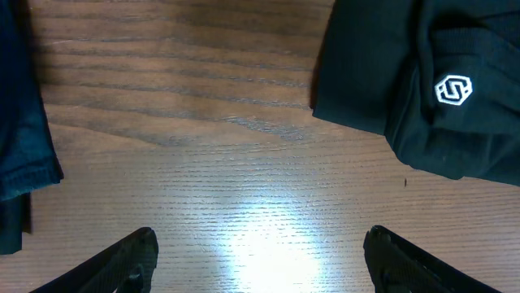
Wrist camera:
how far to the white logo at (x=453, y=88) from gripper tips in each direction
11.0 centimetres right, 3.7 centimetres up, 7.8 centimetres forward
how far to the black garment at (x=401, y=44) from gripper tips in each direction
9.3 centimetres right, 5.7 centimetres up, 11.4 centimetres forward
